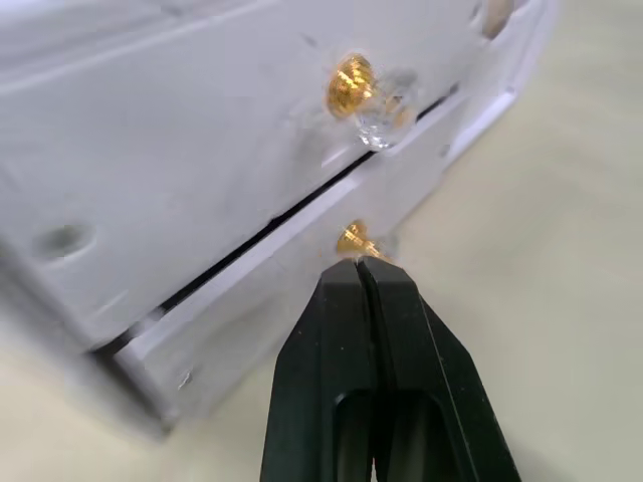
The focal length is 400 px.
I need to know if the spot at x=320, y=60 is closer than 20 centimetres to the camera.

yes

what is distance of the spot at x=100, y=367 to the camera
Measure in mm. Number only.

86

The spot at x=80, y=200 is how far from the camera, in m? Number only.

0.061

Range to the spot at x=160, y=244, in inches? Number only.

3.0

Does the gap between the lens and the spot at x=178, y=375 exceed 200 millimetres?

no

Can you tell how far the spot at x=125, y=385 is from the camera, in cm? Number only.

9.6

